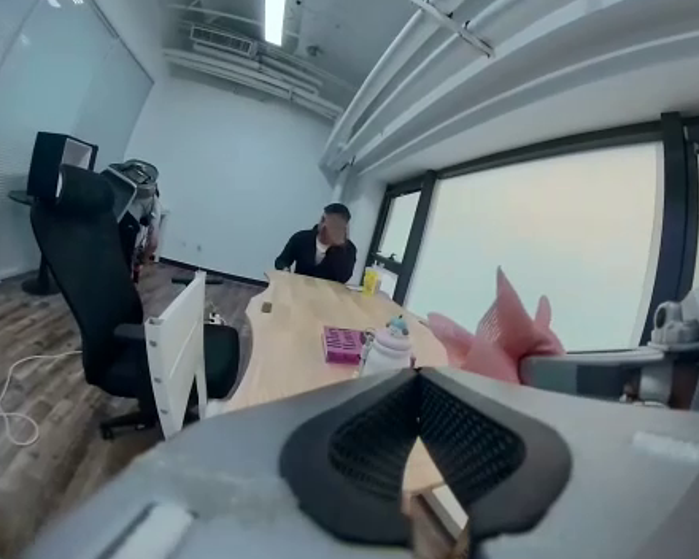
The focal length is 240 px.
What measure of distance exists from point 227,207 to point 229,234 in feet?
1.21

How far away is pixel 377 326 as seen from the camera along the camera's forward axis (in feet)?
3.04

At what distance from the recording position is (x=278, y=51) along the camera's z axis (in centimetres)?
226.7

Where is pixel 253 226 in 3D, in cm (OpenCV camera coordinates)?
(-136.1, -70.9, 331.2)

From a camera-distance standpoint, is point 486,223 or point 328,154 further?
point 328,154

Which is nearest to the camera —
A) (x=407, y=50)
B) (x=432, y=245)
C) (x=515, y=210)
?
(x=407, y=50)

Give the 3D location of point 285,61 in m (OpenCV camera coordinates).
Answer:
(-1.017, -2.789, 2.432)

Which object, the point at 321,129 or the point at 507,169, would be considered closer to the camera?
the point at 507,169

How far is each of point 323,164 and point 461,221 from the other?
2.56 meters

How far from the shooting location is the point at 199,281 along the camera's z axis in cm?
58.9

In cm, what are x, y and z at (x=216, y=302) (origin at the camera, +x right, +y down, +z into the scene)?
(-143.1, 27.1, 256.6)

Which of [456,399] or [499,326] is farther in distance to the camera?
[499,326]

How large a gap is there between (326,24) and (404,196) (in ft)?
7.17

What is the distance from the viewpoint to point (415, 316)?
1.17 metres

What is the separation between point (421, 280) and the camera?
177.6 cm

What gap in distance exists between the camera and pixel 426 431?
3.60 inches

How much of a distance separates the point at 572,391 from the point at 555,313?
960 millimetres

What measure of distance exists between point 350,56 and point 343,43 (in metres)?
0.19

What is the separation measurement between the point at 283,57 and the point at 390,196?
2.38 meters

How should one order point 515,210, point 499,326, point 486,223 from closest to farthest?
point 499,326
point 515,210
point 486,223

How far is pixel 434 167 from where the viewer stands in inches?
64.71

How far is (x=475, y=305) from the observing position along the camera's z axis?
1.22 metres

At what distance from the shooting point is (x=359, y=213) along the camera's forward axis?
8.418ft
